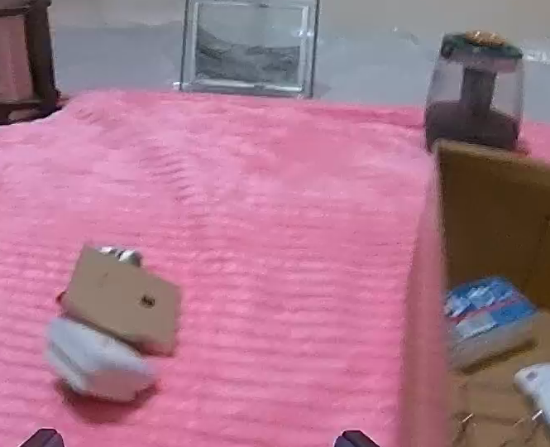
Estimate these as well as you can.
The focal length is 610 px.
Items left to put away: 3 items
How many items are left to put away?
3 items
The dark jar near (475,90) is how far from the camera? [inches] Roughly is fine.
28 in
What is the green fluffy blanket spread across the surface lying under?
The blanket is pink, not green; several objects rest on it.
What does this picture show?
A pink ribbed blanket holds a small piece of brown card beside a white object, with an open cardboard box on the right, and a clear-sided container and a glass-like frame at the back.
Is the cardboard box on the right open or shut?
Open
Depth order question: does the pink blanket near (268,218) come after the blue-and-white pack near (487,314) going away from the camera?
yes
